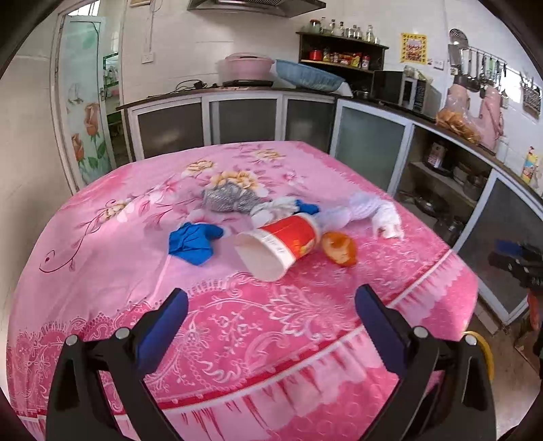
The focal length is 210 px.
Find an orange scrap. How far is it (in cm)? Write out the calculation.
Pixel: (339, 249)
Opposite edges: (321, 248), (357, 249)
Apparent size = sqrt((357 - 321)^2 + (249 - 248)^2) = 36 px
Physical size: about 4.8 cm
Depth = focal length * physical size / apparent size = 210 * 4.8 / 36 = 28.0 cm
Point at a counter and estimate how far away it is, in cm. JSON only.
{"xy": [237, 94], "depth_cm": 98.0}
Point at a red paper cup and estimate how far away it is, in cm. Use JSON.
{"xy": [280, 243], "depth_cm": 21.6}
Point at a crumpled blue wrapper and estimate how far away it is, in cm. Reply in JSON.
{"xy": [192, 243], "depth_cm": 24.2}
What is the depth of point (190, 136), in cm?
103.7
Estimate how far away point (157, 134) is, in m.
0.936
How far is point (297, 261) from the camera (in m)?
0.271
